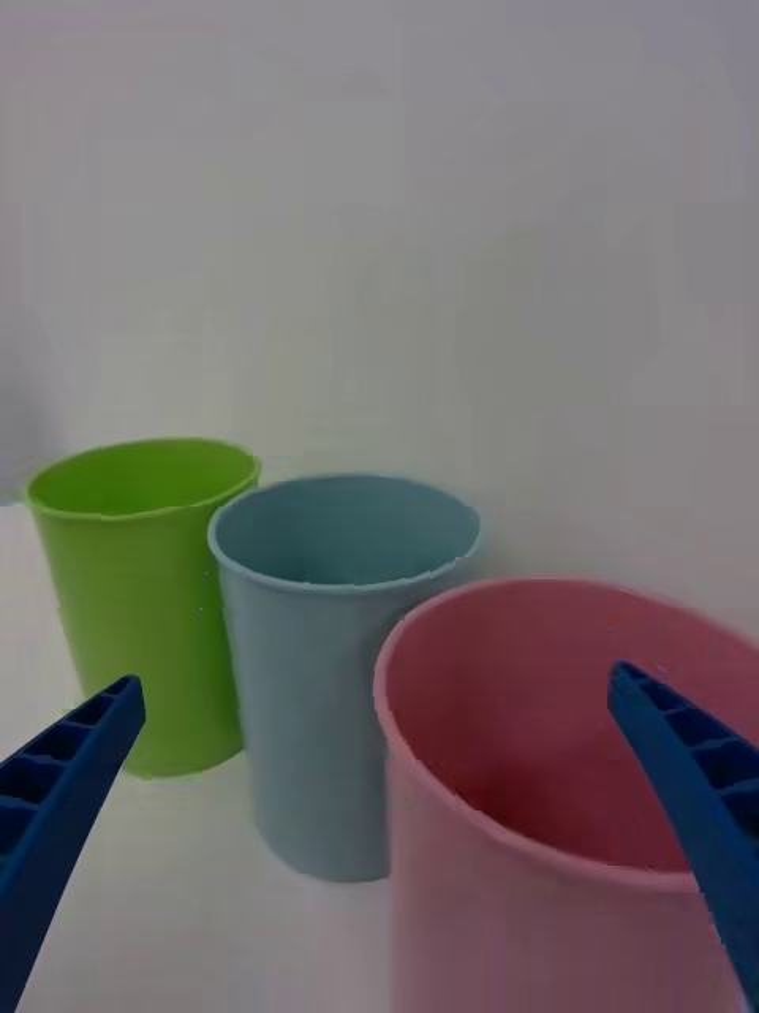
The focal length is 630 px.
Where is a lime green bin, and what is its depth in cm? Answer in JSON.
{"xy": [130, 561], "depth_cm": 39.7}
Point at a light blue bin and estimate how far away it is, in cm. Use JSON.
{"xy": [309, 592], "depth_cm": 30.6}
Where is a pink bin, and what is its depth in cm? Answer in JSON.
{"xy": [521, 839], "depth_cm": 17.6}
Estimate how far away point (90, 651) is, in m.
0.440
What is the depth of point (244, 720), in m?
0.397
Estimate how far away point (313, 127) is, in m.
0.431
